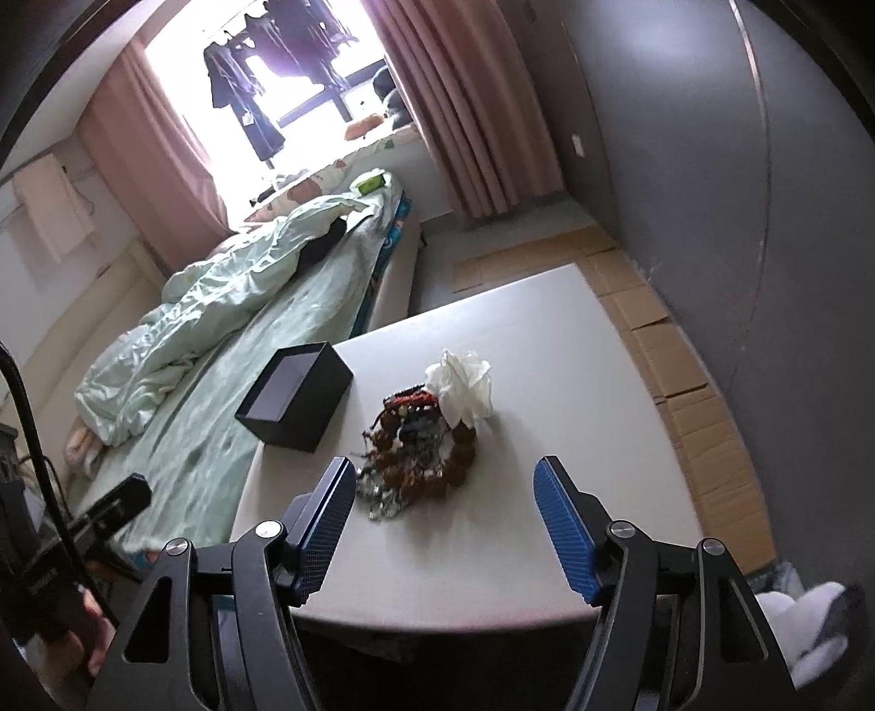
The crumpled quilt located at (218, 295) appears at a camera distance of 773 mm.
The white fabric flower appears at a camera distance of 252 mm.
The empty dark lidless box appears at a camera distance of 327 mm.
The pale low table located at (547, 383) appears at a camera distance of 284 mm.
